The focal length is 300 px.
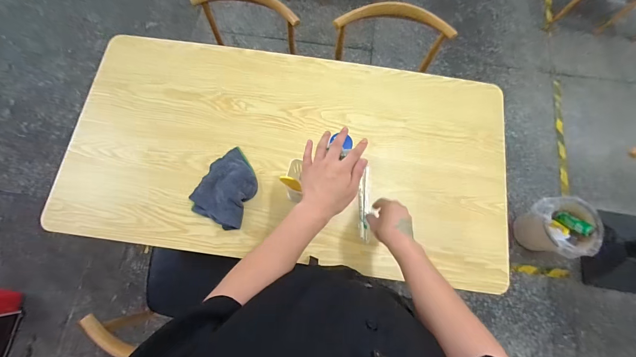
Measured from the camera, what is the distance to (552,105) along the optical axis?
1.591 metres

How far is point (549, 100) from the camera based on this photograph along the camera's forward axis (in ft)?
5.213

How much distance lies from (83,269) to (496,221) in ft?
5.275

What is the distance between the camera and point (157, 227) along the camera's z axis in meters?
0.756

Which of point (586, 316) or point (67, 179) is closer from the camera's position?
point (67, 179)

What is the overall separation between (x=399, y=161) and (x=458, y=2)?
58.05 inches

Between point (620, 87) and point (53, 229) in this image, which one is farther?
point (620, 87)

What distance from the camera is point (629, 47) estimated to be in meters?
1.627

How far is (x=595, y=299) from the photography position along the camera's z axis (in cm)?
136.1

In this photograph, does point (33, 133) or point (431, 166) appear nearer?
point (431, 166)

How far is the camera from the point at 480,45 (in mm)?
1683

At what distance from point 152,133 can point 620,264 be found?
1973 millimetres

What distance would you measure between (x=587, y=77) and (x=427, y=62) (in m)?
1.219

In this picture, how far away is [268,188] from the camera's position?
2.491 ft

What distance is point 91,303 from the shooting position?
1.286 meters

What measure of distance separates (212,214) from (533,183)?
1549 millimetres

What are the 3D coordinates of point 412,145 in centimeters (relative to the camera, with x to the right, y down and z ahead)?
(25.8, -8.9, 80.2)

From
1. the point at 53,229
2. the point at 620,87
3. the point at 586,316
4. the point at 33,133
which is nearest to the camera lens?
the point at 53,229

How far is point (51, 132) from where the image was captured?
59.33 inches

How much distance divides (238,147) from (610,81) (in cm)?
211.7

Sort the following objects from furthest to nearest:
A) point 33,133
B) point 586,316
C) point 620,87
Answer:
1. point 620,87
2. point 33,133
3. point 586,316

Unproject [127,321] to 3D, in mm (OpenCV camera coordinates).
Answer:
(-516, 387, 799)

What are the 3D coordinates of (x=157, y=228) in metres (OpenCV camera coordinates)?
(-0.410, 0.129, 0.755)
